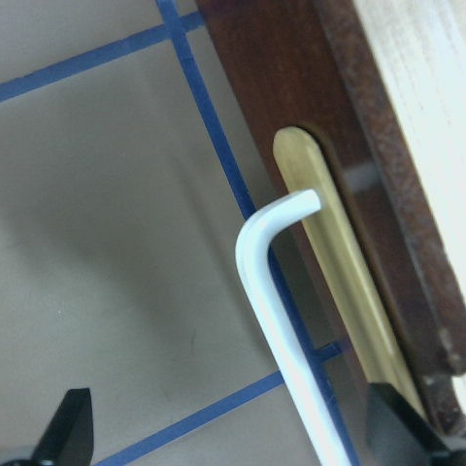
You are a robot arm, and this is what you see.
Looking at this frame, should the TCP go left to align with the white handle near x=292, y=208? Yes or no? No
